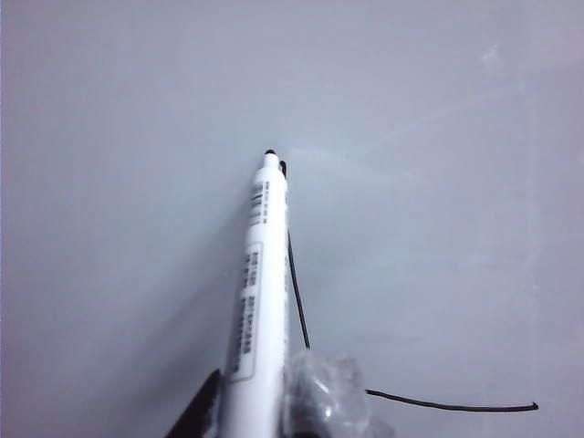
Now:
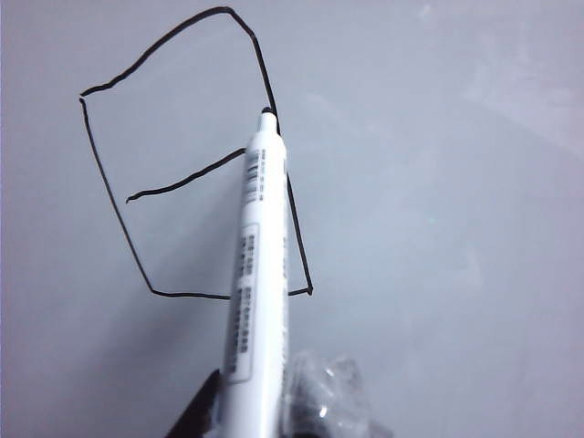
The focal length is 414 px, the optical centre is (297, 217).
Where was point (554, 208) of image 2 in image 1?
out of view
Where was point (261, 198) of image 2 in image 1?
moved
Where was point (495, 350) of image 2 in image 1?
out of view
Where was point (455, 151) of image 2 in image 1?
out of view
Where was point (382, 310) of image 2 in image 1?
out of view
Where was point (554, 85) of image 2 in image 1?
out of view
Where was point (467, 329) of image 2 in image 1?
out of view
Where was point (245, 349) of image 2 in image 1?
moved
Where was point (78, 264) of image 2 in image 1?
hidden
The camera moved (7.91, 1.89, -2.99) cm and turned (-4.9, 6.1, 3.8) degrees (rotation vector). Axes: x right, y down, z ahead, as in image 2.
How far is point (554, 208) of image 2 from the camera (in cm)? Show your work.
Same point in image 1: out of view, so can't triangulate
Estimated depth: about 18.3 cm
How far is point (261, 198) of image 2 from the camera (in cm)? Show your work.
Same point in image 1: it moved, so can't triangulate
Estimated depth: about 12.5 cm
